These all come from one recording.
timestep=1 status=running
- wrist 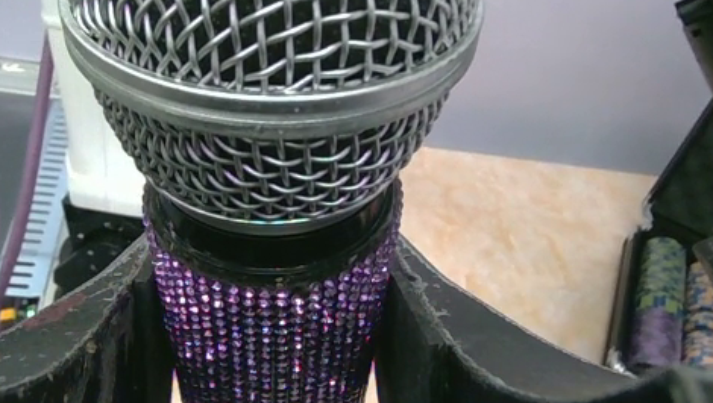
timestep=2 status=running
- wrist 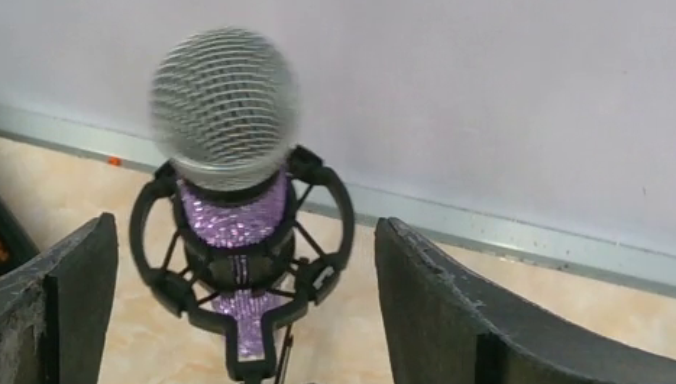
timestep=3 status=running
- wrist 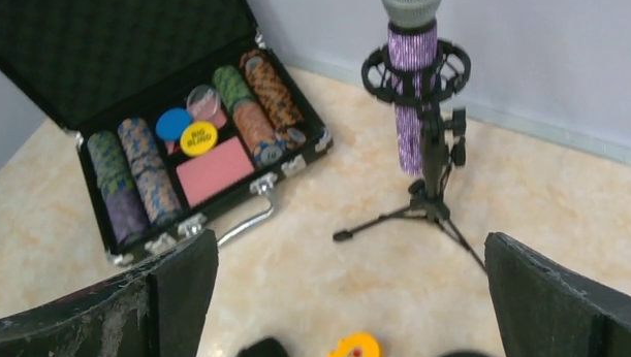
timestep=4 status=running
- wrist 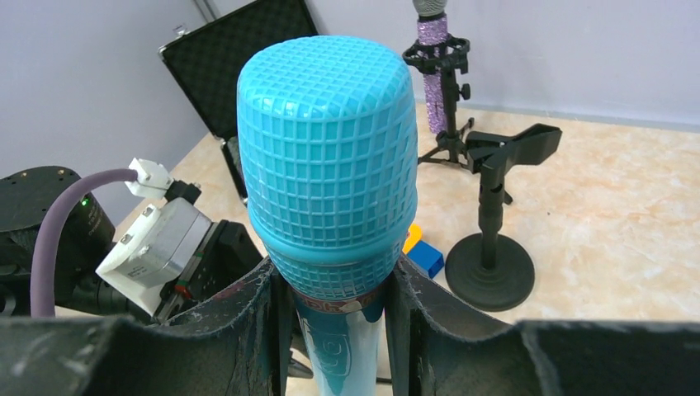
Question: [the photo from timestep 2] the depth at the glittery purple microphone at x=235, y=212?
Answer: 9.1 inches

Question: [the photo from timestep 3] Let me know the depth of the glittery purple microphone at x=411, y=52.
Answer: 14.3 inches

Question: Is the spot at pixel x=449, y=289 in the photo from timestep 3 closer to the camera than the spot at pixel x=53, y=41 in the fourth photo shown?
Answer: Yes

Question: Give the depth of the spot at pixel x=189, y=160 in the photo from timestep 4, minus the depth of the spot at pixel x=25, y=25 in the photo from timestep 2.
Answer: 17.6 inches

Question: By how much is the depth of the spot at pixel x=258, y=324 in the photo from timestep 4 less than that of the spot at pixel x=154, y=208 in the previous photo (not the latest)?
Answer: 18.5 inches

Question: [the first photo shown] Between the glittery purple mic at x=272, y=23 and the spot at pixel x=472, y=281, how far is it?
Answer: 22.8 inches

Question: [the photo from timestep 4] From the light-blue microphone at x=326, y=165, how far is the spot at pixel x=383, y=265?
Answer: 1.6 inches

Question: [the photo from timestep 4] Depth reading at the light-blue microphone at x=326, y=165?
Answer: 2.7 inches

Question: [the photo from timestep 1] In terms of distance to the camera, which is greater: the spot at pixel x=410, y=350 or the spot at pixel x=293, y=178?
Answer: The spot at pixel x=410, y=350

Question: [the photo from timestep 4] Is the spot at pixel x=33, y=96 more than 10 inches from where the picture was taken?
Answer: Yes

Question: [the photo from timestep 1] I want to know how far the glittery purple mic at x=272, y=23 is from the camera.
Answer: 2.5 inches

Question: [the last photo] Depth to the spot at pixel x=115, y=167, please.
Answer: 30.3 inches

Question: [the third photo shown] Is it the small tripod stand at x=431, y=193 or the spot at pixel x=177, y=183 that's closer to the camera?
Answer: The small tripod stand at x=431, y=193

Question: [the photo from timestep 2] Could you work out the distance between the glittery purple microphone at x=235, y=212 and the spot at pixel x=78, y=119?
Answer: 12.1 inches

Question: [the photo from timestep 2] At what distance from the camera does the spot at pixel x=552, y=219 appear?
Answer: 18.4 inches

